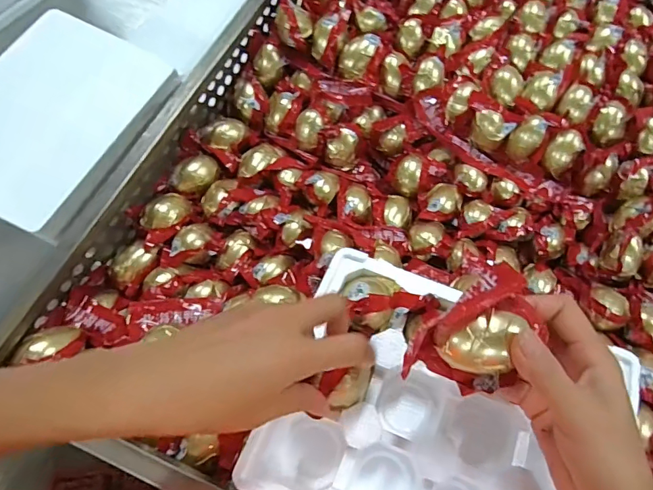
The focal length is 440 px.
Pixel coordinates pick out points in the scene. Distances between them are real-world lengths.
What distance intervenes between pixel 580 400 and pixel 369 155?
471mm

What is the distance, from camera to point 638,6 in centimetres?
59.0

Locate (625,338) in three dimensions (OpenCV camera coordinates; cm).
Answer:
(32.9, 10.3, 45.4)

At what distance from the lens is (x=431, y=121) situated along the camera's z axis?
1.907 feet

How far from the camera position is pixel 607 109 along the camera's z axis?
530 millimetres

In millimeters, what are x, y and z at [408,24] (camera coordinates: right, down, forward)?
(114, -303, 594)

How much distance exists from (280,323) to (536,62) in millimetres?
534

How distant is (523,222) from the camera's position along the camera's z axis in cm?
53.5

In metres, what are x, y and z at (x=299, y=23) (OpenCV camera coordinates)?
(-0.034, -0.293, 0.590)

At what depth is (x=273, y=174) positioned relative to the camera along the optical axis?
590 mm

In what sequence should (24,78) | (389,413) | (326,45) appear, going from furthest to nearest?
(24,78), (326,45), (389,413)

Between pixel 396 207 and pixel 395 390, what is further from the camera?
pixel 396 207

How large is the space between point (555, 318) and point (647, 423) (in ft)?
0.810

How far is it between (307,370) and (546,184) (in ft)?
1.454

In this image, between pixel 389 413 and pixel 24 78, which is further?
pixel 24 78

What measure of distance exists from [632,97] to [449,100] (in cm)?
24.8

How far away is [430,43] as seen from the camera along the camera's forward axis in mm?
584

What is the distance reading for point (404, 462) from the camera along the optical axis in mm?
372

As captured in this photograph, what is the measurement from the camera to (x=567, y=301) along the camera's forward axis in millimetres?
278

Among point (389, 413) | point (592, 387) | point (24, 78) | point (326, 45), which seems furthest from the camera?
point (24, 78)

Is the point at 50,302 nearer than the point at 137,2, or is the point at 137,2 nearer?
the point at 50,302

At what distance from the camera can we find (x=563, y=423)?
0.784ft

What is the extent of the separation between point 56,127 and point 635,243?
0.792 meters
